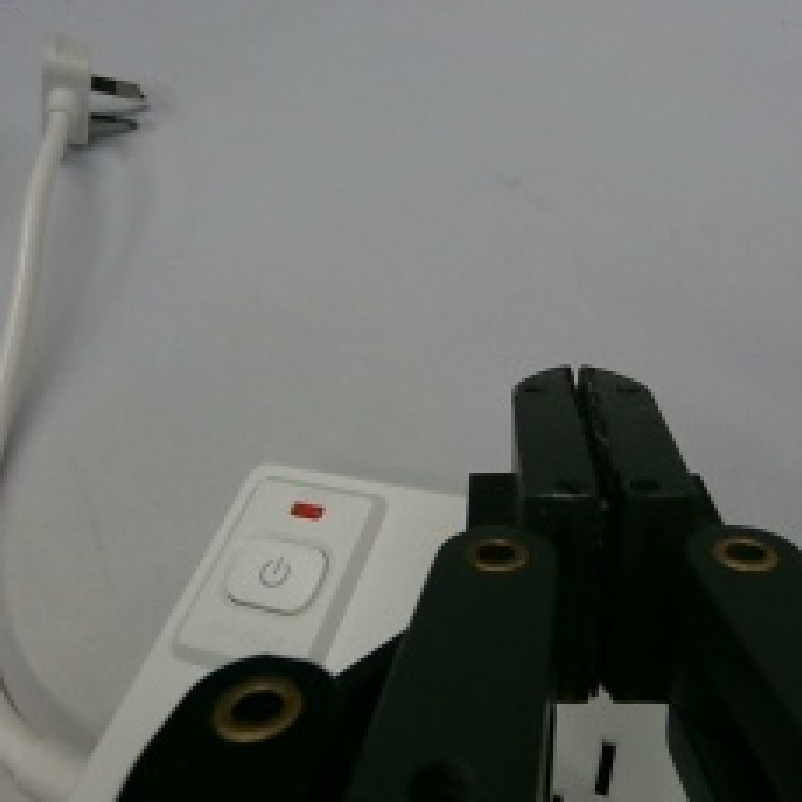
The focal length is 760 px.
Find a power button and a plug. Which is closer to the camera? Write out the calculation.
Power button: at (278, 572), depth ≈ 13.9 cm
Plug: at (71, 82), depth ≈ 28.4 cm
Depths: 13.9 < 28.4
Answer: power button
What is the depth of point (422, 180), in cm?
25.9
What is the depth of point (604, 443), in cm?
8.6
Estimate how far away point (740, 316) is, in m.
0.20
